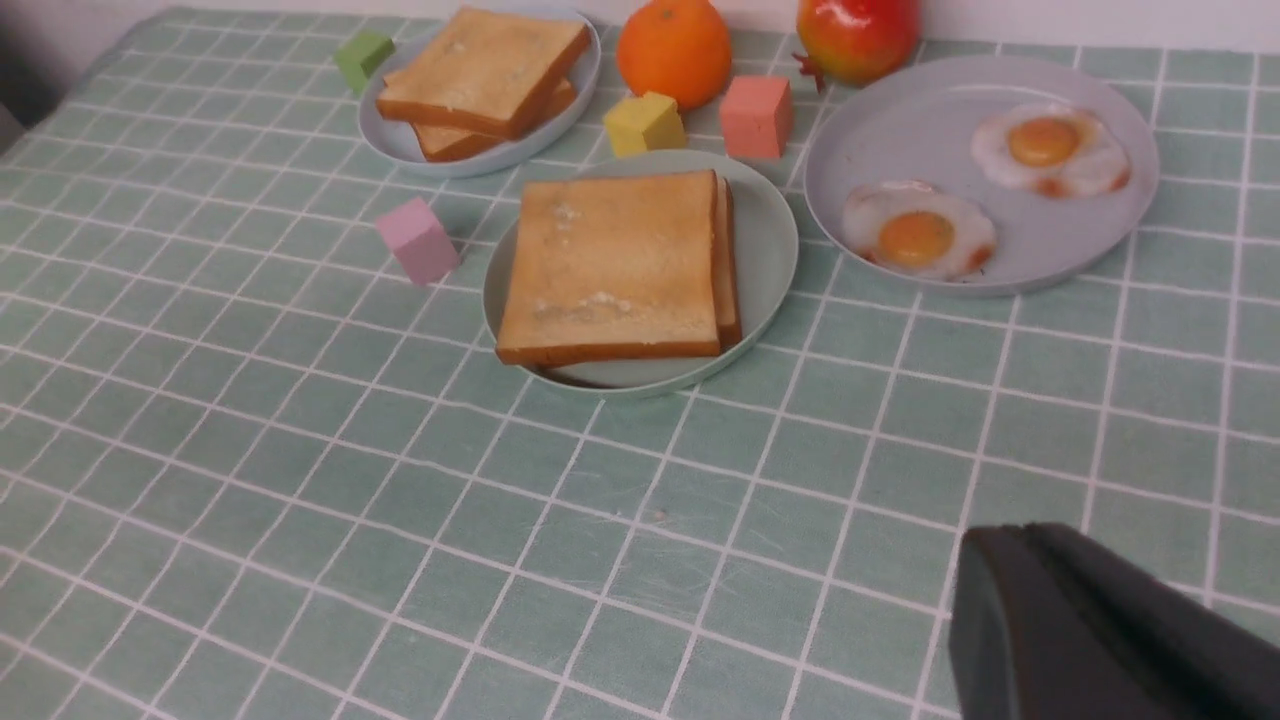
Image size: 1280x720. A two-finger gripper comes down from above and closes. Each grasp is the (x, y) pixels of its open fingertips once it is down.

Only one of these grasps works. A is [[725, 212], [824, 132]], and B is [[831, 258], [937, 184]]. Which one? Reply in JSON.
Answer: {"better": "B", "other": "finger_hits_object"}

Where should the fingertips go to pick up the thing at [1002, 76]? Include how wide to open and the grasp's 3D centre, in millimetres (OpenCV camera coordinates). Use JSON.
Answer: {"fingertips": [[847, 272], [973, 196]], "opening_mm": 87, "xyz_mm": [142, -80, 511]}

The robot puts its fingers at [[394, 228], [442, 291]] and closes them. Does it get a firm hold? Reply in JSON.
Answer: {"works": true}

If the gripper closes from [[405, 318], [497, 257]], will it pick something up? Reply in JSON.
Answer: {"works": false, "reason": "misses"}

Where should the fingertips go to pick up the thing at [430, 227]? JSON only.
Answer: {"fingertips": [[386, 276], [462, 233]]}

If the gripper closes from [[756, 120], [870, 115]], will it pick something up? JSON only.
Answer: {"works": false, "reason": "finger_hits_object"}

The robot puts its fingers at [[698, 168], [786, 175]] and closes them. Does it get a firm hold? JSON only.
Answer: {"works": false, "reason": "misses"}

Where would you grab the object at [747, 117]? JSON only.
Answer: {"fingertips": [[711, 118], [820, 117]]}

